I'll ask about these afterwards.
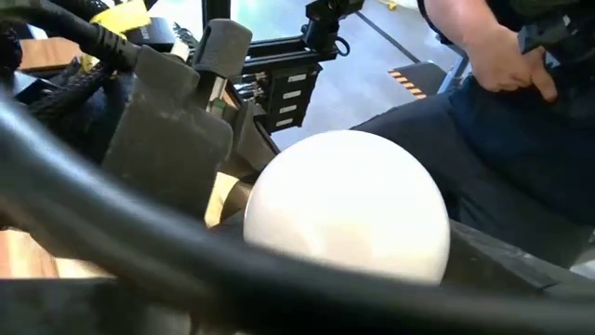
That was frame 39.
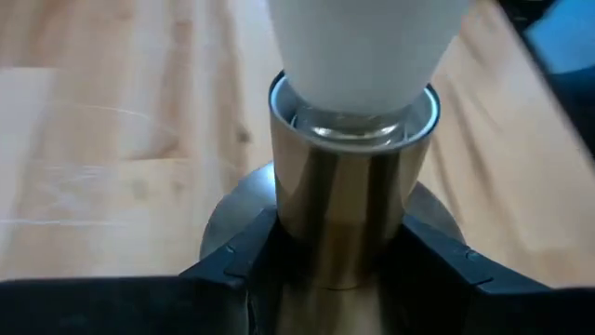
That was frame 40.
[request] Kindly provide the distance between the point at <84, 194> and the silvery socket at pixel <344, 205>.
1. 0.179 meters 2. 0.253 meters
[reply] 1. 0.179 meters
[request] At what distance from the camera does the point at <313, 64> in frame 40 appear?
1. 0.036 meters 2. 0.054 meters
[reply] 2. 0.054 meters
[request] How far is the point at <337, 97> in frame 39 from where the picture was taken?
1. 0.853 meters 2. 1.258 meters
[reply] 2. 1.258 meters
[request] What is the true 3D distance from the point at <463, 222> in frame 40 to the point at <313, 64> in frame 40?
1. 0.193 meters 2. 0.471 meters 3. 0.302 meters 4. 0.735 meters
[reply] 1. 0.193 meters
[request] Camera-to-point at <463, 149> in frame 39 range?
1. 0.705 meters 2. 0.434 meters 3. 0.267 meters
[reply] 2. 0.434 meters
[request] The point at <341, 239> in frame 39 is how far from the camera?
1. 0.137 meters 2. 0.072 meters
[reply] 2. 0.072 meters
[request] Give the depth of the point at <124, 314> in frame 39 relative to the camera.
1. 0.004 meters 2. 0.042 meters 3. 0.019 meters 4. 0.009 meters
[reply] 2. 0.042 meters
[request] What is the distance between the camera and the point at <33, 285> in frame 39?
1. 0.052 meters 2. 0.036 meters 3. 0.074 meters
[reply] 2. 0.036 meters
